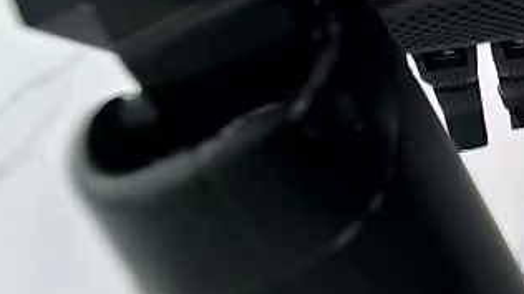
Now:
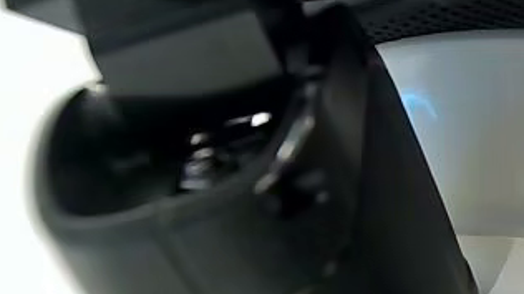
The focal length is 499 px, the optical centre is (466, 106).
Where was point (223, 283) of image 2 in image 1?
moved
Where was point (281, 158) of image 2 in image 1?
moved
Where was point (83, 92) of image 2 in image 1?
on the gripper
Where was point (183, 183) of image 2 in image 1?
on the gripper
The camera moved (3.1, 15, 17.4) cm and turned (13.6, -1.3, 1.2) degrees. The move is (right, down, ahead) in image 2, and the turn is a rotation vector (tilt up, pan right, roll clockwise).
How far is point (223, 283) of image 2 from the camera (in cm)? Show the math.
Same point in image 1: it moved, so can't triangulate
Estimated depth ≈ 5.0 cm
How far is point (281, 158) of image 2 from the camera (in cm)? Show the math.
Same point in image 1: it moved, so can't triangulate
Estimated depth ≈ 4.9 cm
